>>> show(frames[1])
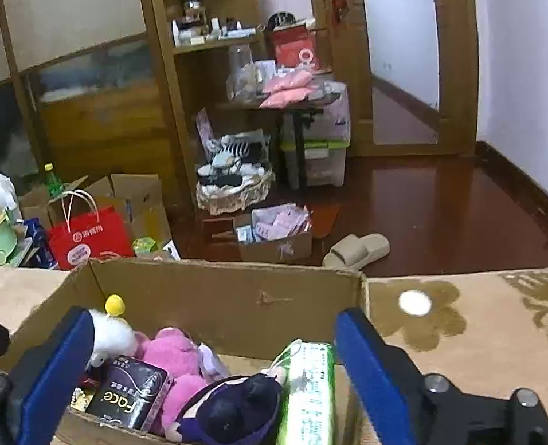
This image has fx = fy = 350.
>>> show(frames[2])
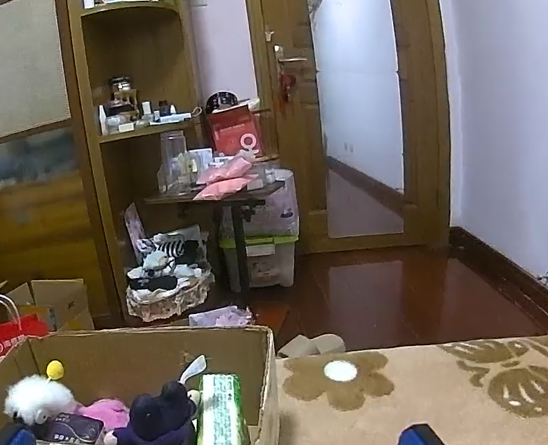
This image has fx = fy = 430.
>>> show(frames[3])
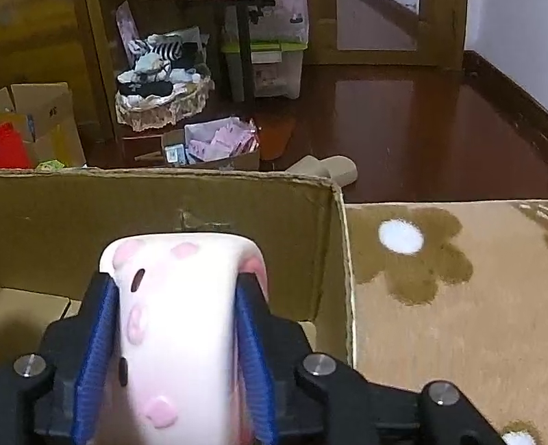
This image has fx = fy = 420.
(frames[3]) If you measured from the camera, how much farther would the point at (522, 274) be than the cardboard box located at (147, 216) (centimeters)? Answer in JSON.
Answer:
{"result_cm": 6.6}
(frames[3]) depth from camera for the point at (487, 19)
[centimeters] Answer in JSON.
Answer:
{"result_cm": 159.7}
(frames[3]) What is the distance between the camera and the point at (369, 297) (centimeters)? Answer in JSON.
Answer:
{"result_cm": 27.9}
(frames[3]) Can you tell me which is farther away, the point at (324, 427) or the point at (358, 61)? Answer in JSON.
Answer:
{"result": "point at (358, 61)"}
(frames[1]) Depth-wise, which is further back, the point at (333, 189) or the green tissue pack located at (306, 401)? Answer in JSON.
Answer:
{"result": "point at (333, 189)"}
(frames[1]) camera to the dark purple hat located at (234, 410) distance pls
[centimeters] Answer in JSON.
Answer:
{"result_cm": 13.3}
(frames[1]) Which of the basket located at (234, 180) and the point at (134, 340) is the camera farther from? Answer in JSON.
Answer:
{"result": "basket located at (234, 180)"}
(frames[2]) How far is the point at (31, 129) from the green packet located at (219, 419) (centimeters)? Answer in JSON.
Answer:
{"result_cm": 131.8}
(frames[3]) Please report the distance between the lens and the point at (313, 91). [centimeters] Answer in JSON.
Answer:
{"result_cm": 161.9}
